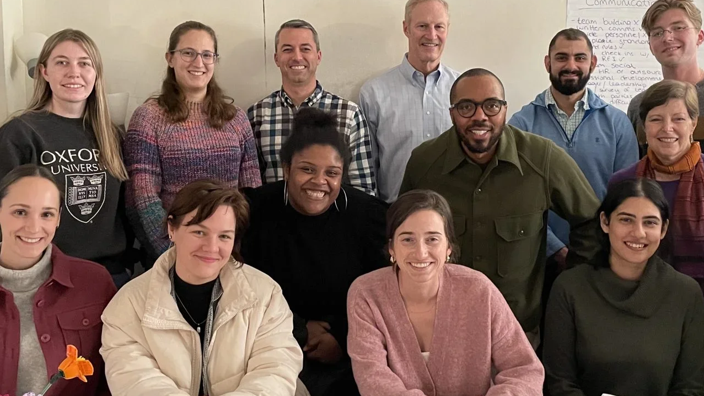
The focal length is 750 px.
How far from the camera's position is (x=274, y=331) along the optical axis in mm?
2130

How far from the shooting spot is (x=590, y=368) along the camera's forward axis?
2280 millimetres

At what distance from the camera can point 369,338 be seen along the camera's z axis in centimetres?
211

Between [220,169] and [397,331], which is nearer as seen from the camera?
[397,331]

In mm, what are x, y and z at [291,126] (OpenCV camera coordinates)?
(-265, -316, 3259)

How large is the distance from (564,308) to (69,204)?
5.65 ft

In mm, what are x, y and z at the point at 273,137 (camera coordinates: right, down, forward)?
(-345, -266, 3271)

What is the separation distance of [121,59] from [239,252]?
5.66ft

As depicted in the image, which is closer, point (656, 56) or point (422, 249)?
point (422, 249)

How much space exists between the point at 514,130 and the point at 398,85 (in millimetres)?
987

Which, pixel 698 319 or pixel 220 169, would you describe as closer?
pixel 698 319

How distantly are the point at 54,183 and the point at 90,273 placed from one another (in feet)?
0.94

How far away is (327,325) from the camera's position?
2546mm

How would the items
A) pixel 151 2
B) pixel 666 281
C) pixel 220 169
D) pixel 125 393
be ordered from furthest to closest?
pixel 151 2
pixel 220 169
pixel 666 281
pixel 125 393

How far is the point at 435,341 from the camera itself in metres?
2.10

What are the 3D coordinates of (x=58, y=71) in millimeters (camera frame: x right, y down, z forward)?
(-1057, -456, 2688)

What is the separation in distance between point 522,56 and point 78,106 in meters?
2.24

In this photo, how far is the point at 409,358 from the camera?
2.11m

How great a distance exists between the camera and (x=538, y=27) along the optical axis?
3852mm

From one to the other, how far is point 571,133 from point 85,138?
1.98m

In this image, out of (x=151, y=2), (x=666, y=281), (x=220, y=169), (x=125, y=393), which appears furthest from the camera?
(x=151, y=2)

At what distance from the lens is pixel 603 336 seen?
227cm

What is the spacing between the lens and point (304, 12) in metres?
3.68
